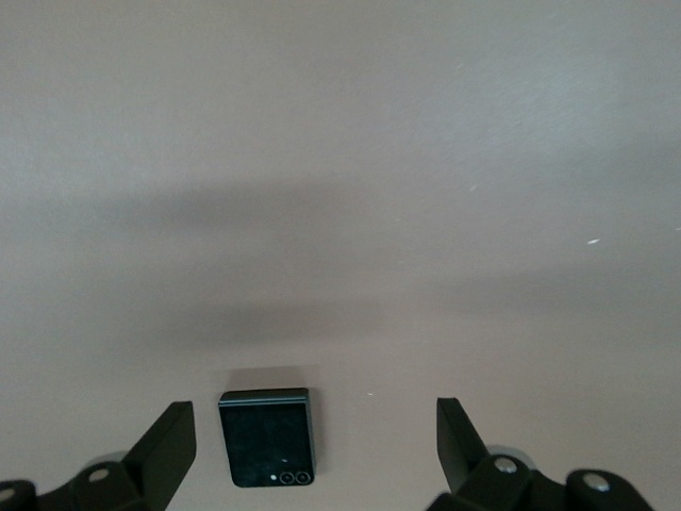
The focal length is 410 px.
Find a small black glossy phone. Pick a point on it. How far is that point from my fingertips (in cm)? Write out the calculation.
Where the fingertips would meet: at (315, 407), depth: about 16.4 cm
Small black glossy phone: at (266, 423), depth: about 32.4 cm
Forward = object depth - fingertip depth = 32.4 - 16.4 = 16.0 cm
Right of the fingertips: about -5.0 cm
Down from the fingertips: about 7.1 cm
Total distance = sqrt(forward^2 + right^2 + down^2) = sqrt(16.0^2 + (-5.0)^2 + 7.1^2) = 18.2 cm
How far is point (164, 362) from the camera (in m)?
0.334
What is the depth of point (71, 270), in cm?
31.9
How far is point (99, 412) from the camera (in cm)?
34.6
